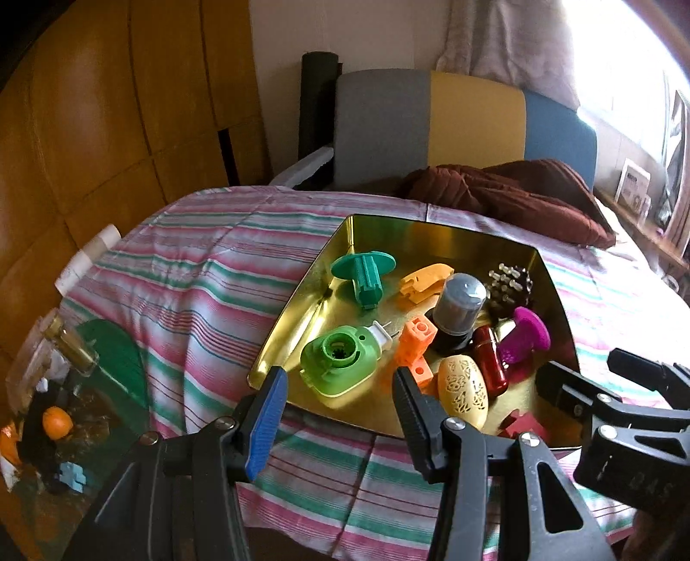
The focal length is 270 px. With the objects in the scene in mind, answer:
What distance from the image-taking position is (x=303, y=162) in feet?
2.703

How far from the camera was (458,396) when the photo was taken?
18.8 cm

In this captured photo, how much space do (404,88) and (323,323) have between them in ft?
3.204

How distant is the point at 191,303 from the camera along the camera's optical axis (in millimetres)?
313

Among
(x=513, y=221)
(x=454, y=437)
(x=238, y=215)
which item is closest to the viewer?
(x=454, y=437)

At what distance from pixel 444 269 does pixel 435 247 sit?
0.217 feet

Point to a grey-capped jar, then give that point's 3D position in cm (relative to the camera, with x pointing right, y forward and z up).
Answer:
[459, 307], at (10.5, 21.6, -0.5)

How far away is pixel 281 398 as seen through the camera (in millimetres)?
105

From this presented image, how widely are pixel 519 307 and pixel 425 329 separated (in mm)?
119

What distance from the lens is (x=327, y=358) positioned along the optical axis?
203 mm

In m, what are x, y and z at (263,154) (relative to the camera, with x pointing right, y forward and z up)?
(-0.423, 1.266, 0.811)

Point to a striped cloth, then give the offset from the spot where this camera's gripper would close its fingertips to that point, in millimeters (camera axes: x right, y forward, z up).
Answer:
(207, 276), offset (-194, 225, 71)

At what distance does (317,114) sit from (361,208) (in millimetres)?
794

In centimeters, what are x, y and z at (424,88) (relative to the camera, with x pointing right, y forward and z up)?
(31.7, 71.4, 79.1)

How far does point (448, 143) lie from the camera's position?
80.0cm

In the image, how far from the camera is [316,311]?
11.81 inches

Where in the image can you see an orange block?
(416, 345)

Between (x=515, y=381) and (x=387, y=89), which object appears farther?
(x=387, y=89)

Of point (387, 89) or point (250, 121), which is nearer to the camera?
point (387, 89)

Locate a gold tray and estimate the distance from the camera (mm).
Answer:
(431,233), 341 mm

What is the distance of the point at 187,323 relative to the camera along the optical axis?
29.1 centimetres

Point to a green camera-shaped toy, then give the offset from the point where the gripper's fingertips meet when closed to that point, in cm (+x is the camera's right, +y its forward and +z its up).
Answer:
[341, 363], offset (0.1, 7.1, -1.3)

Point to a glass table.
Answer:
(99,376)
